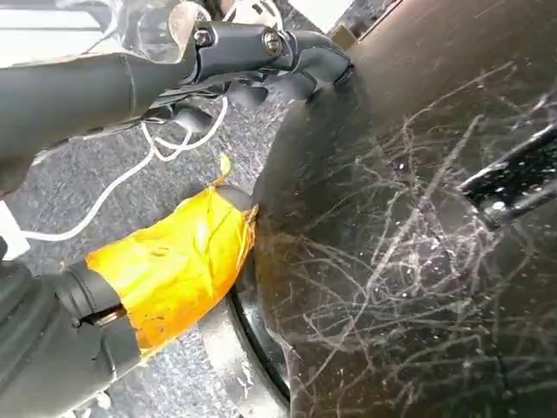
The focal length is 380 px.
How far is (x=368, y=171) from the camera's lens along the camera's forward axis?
78mm

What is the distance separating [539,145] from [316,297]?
0.045m

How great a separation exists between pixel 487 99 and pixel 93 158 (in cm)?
67.8

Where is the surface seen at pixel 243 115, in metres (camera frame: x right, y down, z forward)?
(-0.052, -0.136, 0.547)

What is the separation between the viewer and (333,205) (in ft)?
0.267

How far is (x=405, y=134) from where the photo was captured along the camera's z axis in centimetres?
7.6

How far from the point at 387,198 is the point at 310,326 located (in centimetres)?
2.9

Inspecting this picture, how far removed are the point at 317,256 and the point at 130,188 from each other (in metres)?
0.614

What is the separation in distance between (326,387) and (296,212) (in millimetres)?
40

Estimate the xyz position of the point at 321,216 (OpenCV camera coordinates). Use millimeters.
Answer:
(9, 2, 83)

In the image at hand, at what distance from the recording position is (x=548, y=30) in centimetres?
6.4

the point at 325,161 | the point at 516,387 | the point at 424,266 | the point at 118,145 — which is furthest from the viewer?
the point at 118,145

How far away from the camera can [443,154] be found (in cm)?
6.8

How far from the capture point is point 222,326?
0.105 meters

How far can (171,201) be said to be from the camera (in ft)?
2.011

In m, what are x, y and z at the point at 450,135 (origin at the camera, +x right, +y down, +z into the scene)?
(0.031, -0.013, 0.068)

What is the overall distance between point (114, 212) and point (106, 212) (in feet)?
0.059

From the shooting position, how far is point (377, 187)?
0.246 feet

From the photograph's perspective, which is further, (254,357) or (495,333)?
(254,357)

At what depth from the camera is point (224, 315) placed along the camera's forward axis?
0.104m

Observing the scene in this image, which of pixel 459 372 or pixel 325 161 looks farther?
pixel 325 161

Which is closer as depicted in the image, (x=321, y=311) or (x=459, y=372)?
(x=459, y=372)

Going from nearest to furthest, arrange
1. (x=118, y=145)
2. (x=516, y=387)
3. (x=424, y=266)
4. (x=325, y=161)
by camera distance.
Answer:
(x=516, y=387)
(x=424, y=266)
(x=325, y=161)
(x=118, y=145)
